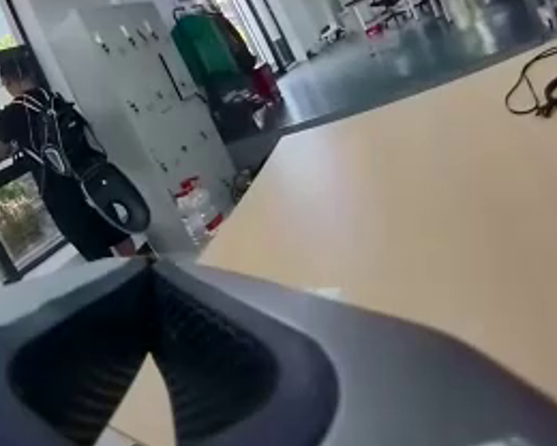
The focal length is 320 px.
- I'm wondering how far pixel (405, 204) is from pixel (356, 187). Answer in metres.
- Measured point to point, pixel (356, 187) and pixel (405, 204) are 0.132 m apart.
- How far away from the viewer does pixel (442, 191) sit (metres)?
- The distance from the camera to pixel (442, 191) is 0.589 m.
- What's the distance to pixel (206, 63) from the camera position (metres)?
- The depth at pixel (206, 63) is 2.864 m.
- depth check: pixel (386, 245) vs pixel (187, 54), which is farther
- Out of pixel (386, 245) and pixel (187, 54), the one further from the camera is pixel (187, 54).
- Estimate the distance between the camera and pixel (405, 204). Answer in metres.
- The image puts pixel (405, 204) at a depth of 0.607 m.
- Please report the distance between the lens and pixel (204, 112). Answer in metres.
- From where the picture was taken, pixel (204, 112) is about 2.456 m away.
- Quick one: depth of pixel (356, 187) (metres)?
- Pixel (356, 187) appears at a camera distance of 0.716 m.
